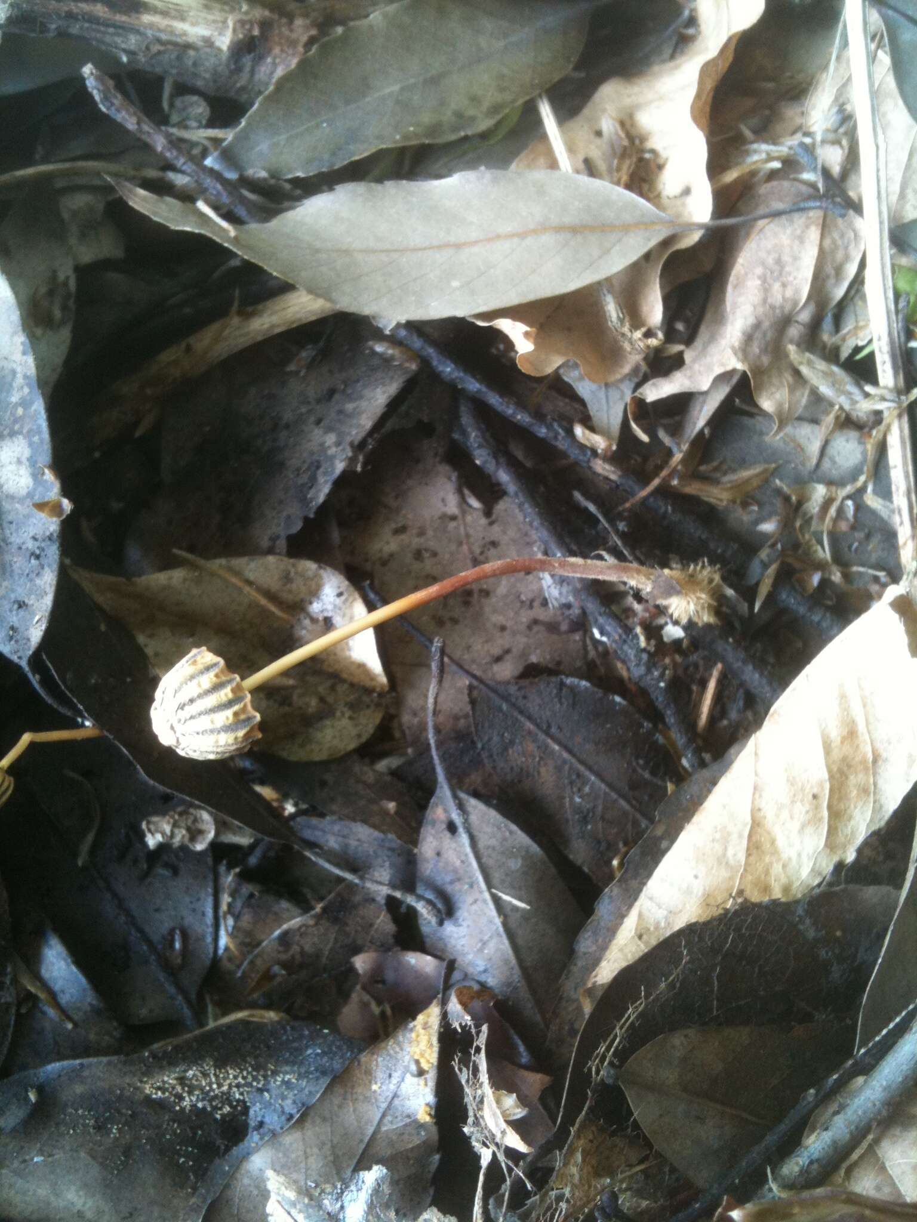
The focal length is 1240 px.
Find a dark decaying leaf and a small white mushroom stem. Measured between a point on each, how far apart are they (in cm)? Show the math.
Dark decaying leaf: at (438, 238), depth ~ 17.5 cm
Small white mushroom stem: at (562, 567), depth ~ 17.9 cm
Gap in the image plane ~ 4.9 cm
Depth gap = 17.9 - 17.5 = 0.4 cm
Total distance = sqrt(gap in the image plane**2 + depth gap**2) = sqrt(4.9**2 + 0.4**2) = 4.9 cm
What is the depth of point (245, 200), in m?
0.183
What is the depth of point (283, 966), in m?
0.183
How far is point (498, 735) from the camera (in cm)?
18.5
